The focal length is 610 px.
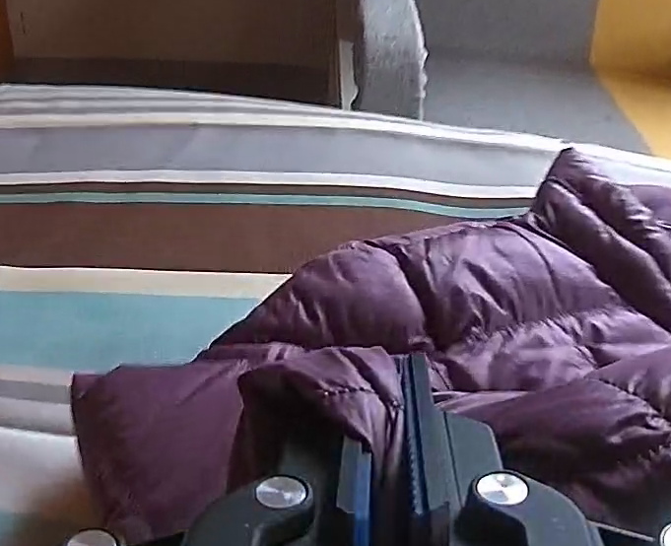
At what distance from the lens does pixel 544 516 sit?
73 mm

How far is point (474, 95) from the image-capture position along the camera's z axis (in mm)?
855

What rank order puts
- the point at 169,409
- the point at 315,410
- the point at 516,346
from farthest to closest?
the point at 516,346 → the point at 169,409 → the point at 315,410

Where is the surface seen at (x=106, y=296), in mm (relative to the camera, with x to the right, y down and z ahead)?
(-104, 12, 262)

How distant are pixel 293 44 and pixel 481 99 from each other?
66.9 cm

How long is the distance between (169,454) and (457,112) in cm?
74.8

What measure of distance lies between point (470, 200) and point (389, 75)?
285 millimetres

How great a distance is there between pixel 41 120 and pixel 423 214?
258 mm

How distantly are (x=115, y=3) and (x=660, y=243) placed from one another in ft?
4.62

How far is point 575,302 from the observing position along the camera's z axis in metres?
0.23

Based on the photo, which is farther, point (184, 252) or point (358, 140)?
point (358, 140)

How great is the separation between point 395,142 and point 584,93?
681 millimetres

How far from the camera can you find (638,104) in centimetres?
88.0

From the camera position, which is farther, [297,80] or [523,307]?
[297,80]

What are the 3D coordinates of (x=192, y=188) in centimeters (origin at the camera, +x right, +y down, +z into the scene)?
(-7.7, -4.5, 31.9)

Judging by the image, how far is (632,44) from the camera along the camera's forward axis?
0.95 m

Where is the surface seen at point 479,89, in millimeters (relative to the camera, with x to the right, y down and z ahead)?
(216, -277, 867)

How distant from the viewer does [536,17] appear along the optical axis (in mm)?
931

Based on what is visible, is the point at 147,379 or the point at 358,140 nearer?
the point at 147,379

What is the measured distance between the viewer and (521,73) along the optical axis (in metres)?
0.93

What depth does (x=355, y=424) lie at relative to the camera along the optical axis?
0.10 m

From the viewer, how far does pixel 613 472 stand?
0.13m

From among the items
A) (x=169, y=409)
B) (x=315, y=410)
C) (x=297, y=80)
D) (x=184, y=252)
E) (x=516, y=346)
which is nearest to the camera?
(x=315, y=410)
